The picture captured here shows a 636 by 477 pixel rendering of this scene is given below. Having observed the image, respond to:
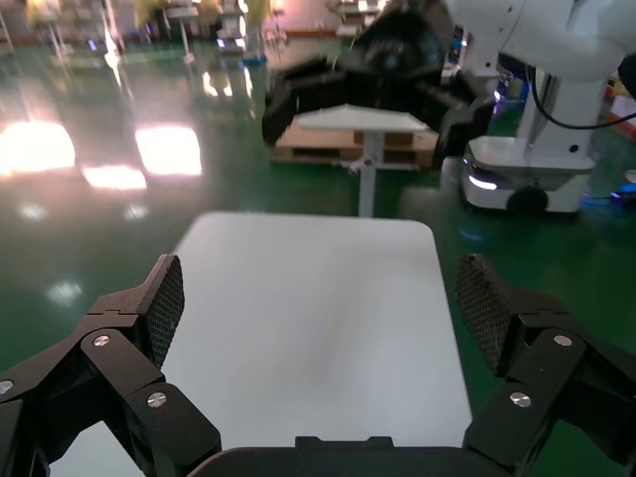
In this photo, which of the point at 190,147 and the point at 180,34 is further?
the point at 180,34

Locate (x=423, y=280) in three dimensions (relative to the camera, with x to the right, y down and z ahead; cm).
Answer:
(20.3, 8.2, 85.4)

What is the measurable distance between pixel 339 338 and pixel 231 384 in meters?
0.192

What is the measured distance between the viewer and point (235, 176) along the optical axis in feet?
8.657

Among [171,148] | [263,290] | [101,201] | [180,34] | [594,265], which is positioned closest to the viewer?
[263,290]

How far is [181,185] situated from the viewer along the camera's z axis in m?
2.517

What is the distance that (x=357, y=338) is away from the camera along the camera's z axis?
0.713 m

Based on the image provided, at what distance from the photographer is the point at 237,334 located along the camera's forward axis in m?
0.691

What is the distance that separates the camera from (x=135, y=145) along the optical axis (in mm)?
2973

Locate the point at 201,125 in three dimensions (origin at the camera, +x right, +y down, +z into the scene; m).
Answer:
(-0.919, -0.884, 3.336)

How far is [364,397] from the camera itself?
620 millimetres

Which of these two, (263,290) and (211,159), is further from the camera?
(211,159)

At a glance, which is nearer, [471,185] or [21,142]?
[471,185]

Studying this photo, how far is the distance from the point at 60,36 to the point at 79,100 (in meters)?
2.118

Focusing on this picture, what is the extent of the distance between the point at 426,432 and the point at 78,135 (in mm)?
3322

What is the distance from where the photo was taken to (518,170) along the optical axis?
1975 mm

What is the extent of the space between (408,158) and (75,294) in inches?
74.13

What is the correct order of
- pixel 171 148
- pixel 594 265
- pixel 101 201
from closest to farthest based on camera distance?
pixel 594 265 → pixel 101 201 → pixel 171 148

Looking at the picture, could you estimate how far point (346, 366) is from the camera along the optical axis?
2.177ft

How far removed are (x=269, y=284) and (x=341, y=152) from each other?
1.954 meters

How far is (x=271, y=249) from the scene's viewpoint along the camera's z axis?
2.923 feet

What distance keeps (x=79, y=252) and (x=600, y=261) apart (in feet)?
7.479

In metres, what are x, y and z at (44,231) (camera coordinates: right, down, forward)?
(-1.376, -0.038, 2.064)
